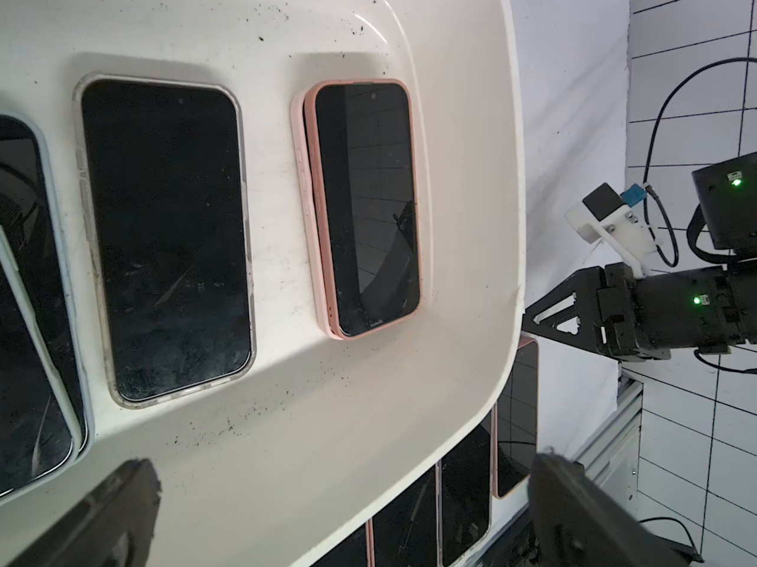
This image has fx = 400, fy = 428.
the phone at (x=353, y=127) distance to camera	0.248 m
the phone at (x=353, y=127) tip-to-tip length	0.154 m
